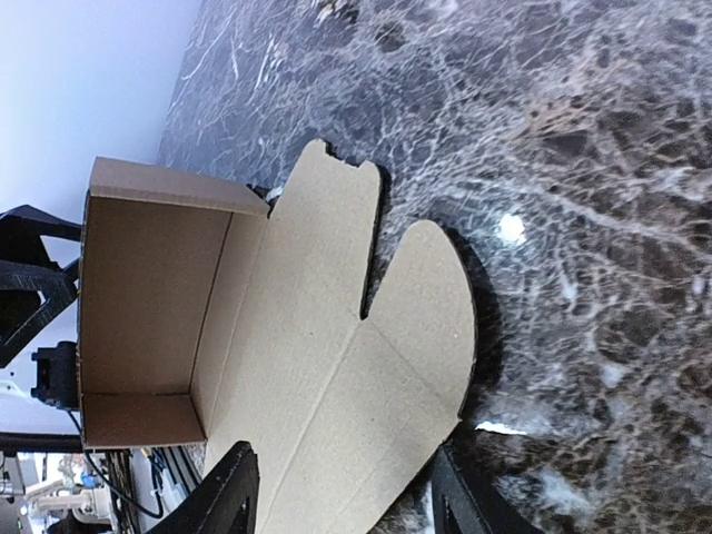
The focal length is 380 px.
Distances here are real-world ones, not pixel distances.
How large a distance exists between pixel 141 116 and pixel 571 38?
0.68 metres

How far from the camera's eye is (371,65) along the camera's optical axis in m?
0.14

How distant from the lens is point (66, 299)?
156 mm

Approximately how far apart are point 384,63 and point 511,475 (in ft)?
0.47

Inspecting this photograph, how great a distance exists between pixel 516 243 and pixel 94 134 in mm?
681

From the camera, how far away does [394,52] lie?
128mm

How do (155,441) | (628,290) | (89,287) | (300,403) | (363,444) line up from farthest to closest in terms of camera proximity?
(155,441), (89,287), (300,403), (363,444), (628,290)

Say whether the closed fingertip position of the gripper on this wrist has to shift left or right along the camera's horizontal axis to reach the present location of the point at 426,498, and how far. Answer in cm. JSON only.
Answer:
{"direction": "right", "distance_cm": 2.4}

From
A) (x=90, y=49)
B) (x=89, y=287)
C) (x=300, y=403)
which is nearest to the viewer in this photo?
(x=300, y=403)

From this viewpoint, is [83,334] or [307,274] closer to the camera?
[307,274]

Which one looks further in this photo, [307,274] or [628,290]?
[307,274]

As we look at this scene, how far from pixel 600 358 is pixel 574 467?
26 mm

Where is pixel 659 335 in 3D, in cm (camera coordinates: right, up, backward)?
(6.3, -1.3, -5.8)

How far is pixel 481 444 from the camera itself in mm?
88

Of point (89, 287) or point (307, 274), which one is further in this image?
point (89, 287)

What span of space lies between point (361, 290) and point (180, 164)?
352 mm

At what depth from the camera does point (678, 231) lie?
5.6 cm

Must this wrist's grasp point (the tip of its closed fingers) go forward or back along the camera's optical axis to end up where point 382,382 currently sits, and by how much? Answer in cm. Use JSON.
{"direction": "forward", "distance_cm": 2.0}

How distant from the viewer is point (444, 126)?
0.354 ft

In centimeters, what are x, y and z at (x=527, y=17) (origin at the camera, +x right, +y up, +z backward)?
(5.2, 7.2, -8.4)

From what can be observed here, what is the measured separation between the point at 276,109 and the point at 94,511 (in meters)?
1.41

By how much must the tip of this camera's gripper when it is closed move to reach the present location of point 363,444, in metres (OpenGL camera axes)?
(0.005, -0.006, -0.024)

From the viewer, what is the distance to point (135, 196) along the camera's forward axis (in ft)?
0.50

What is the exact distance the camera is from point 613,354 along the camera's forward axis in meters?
0.07

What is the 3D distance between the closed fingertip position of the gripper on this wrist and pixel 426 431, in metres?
0.02

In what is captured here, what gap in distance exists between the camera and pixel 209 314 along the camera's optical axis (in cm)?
24.2

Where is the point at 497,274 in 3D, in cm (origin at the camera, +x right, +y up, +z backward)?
(3.8, -0.1, -9.1)
